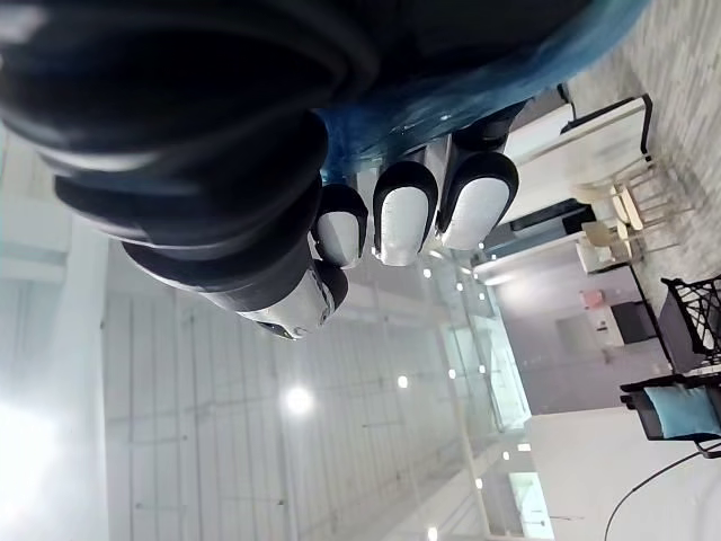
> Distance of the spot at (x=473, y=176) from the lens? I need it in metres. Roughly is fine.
0.10 m.
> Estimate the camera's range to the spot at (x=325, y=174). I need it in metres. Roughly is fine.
0.10 m.
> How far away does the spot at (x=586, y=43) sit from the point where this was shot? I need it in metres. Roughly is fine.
0.07 m.
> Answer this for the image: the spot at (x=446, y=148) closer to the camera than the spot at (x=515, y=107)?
No.
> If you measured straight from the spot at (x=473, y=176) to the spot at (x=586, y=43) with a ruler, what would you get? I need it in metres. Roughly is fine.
0.04 m.
